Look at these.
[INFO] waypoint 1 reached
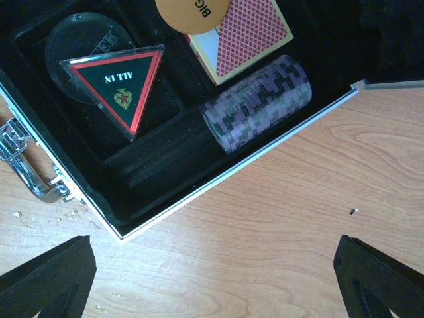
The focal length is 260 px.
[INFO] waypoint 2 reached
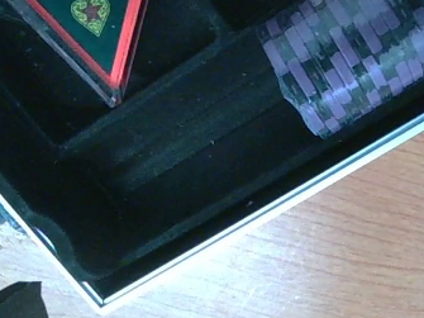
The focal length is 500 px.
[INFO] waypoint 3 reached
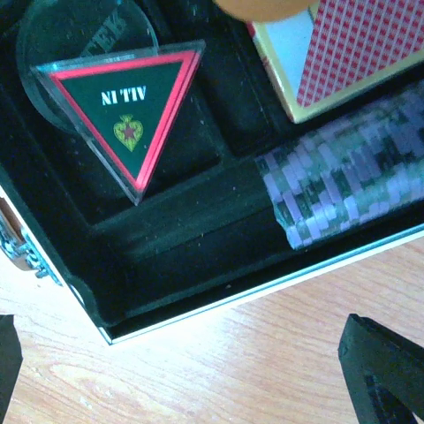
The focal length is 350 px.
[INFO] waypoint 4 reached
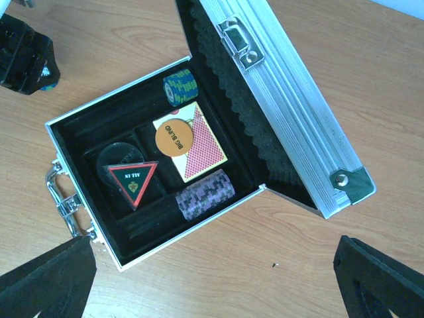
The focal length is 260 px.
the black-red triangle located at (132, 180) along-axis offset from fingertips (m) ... 0.216
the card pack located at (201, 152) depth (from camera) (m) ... 0.341
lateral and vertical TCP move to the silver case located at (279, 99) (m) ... 0.032 to the right, 0.041 up
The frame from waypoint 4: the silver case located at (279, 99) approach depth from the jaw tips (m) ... 0.064
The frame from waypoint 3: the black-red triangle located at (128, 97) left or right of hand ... left
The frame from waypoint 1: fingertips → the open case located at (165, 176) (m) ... 0.116
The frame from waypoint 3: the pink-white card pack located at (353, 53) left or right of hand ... right
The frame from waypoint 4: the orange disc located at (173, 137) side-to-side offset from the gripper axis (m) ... 0.056 to the left
